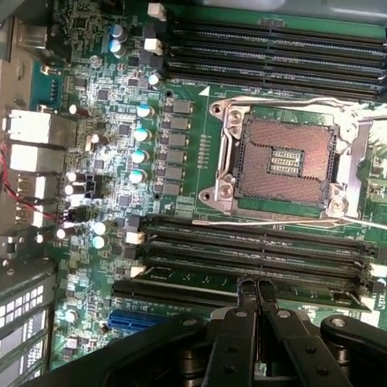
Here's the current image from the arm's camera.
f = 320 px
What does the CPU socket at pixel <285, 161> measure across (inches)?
2.3 in.
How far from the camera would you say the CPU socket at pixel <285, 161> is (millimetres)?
200 mm.
